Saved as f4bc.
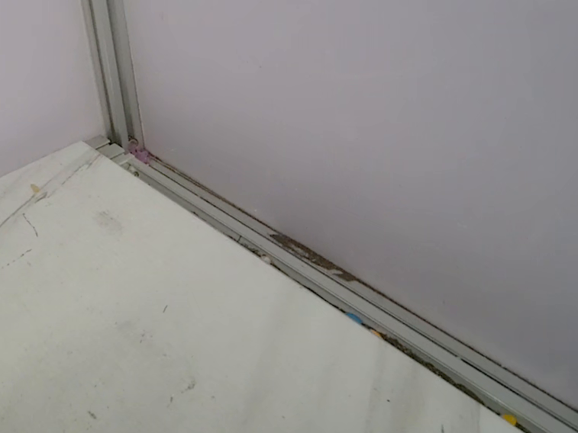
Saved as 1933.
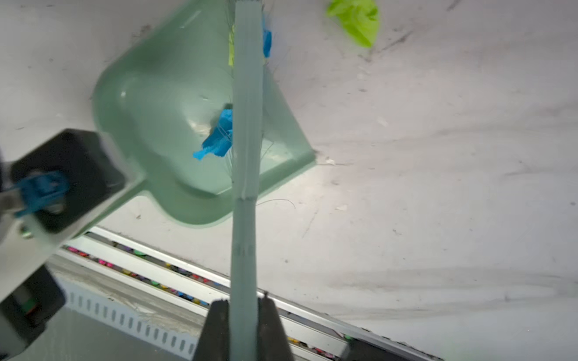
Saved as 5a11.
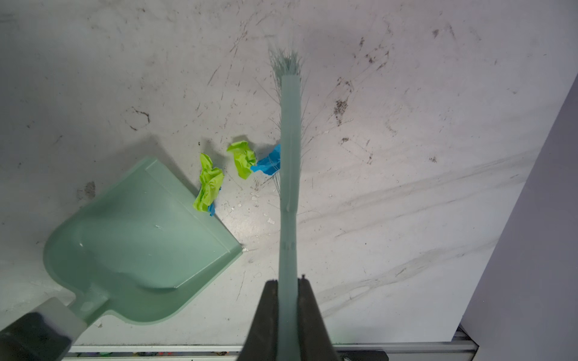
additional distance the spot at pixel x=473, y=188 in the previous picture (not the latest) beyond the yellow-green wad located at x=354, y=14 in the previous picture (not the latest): 2 in
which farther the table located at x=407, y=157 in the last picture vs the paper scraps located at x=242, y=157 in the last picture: The table
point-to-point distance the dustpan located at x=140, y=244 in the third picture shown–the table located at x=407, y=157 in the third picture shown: 13 in
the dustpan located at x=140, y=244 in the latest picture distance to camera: 9 in
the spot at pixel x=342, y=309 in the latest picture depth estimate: 12 in
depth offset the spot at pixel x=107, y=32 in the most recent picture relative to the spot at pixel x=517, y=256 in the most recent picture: -7 in
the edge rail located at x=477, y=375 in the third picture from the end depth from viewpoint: 13 in
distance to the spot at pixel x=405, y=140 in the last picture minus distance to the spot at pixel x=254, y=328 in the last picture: 8 in
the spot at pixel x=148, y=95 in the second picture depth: 9 in
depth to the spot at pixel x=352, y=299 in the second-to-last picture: 12 in
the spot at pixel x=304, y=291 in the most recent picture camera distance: 3 in
